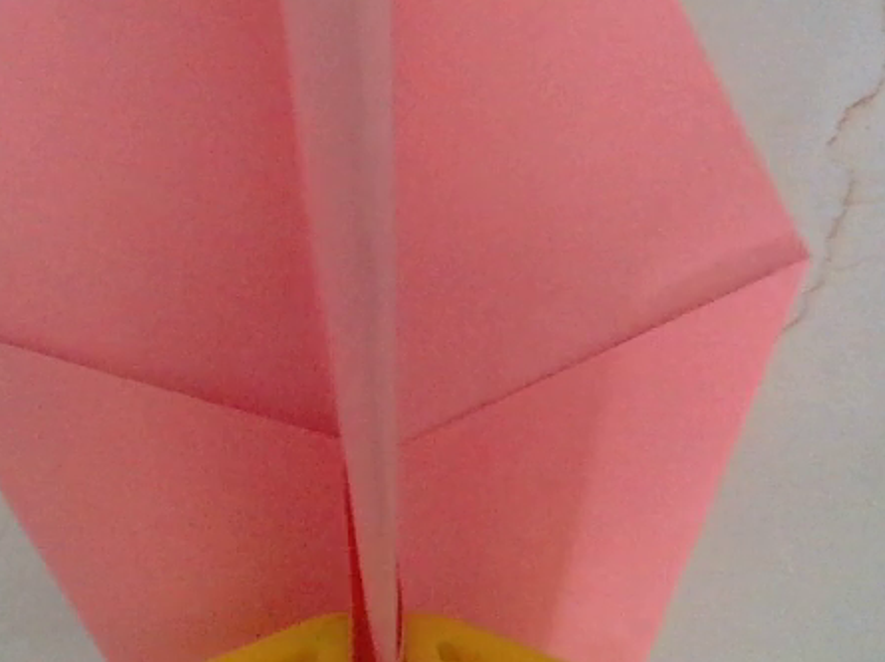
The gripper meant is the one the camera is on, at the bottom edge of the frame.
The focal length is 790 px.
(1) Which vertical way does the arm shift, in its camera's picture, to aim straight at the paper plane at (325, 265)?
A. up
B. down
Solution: A.
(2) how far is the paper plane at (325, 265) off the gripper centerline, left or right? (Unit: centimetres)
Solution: left by 0.8 centimetres
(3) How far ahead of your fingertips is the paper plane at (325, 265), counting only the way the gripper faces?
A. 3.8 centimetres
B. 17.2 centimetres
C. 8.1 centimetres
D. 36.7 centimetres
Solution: A.
